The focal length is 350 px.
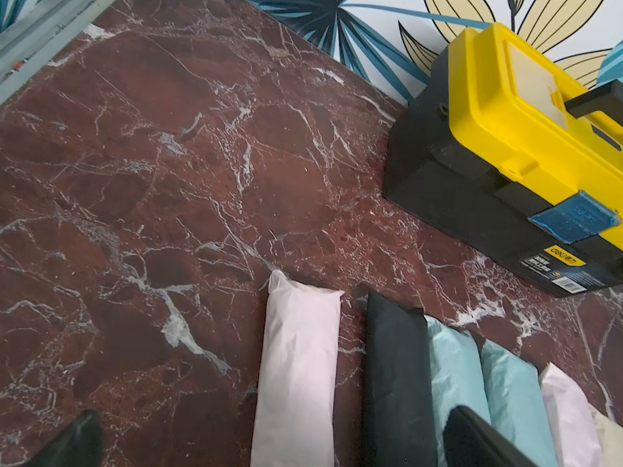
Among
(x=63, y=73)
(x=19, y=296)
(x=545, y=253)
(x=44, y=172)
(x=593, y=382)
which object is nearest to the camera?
(x=19, y=296)

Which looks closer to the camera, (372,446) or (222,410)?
(222,410)

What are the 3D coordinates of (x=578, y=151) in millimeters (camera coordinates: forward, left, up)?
(368, -258, 76)

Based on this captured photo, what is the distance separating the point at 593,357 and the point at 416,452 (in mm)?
410

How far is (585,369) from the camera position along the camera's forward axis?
1.784 ft

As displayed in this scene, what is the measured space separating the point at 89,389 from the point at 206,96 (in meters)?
0.310

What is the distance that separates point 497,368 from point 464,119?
25.8 centimetres

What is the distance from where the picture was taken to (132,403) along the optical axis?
25.2 cm

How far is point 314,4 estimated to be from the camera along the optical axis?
1.747ft

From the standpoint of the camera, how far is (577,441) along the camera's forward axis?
0.414 metres

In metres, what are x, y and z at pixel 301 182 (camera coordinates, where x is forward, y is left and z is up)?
(0.421, 0.014, 0.058)

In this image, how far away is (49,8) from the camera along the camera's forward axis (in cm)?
39.1

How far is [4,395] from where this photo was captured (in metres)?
0.216

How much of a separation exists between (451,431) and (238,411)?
23.2 centimetres

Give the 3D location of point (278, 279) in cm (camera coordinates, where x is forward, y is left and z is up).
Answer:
(31.8, 3.2, -3.9)

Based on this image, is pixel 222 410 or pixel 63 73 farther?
pixel 63 73

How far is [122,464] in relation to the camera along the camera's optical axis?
0.236 metres

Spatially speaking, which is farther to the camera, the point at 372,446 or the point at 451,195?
the point at 451,195

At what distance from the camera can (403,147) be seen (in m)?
0.475

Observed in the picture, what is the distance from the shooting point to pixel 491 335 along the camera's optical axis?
0.476m

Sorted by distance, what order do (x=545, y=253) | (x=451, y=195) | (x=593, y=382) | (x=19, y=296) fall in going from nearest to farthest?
(x=19, y=296), (x=451, y=195), (x=545, y=253), (x=593, y=382)

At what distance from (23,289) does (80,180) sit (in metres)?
0.099

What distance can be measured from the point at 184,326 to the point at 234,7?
436 millimetres
